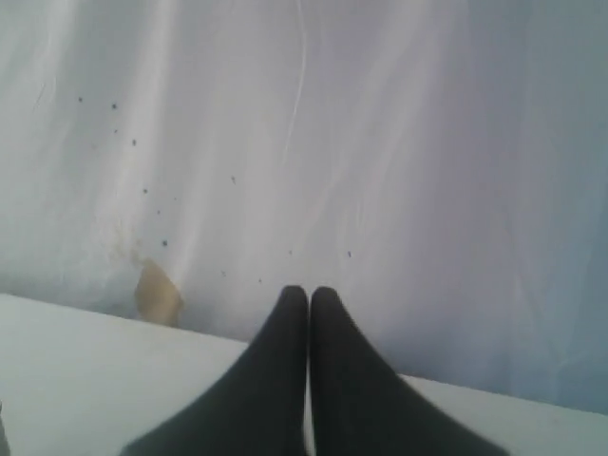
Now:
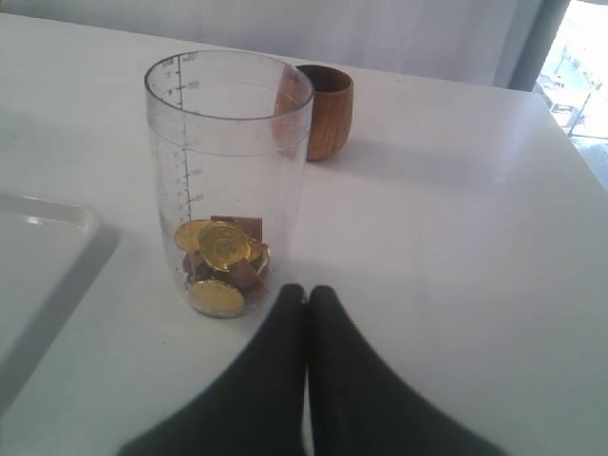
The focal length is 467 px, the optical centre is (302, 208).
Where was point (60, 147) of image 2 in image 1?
out of view
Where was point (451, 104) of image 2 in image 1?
out of view
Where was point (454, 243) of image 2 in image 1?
out of view
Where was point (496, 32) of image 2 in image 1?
out of view
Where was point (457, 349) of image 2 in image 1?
out of view
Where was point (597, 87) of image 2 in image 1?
out of view
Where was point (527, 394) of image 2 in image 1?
out of view
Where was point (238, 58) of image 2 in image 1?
out of view
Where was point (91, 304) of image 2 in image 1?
out of view
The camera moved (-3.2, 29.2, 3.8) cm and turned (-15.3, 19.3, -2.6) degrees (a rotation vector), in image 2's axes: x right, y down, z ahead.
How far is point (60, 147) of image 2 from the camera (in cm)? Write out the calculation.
Same point in image 1: out of view, so can't triangulate
Depth: about 45.6 cm
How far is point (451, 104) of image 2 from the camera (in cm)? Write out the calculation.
Same point in image 1: out of view, so can't triangulate
Depth: about 64.0 cm
